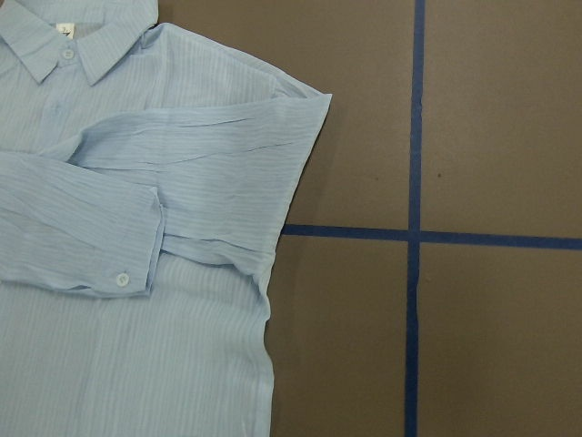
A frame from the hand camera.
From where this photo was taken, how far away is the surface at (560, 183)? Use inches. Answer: 14.0 in.
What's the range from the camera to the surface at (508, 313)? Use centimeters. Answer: 33.4 cm.
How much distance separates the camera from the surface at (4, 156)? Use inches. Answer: 17.6 in.
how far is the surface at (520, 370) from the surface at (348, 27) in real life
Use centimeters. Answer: 35.0 cm.
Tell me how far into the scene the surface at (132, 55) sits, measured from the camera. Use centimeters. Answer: 46.4 cm.
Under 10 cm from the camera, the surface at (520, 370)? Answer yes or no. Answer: No.
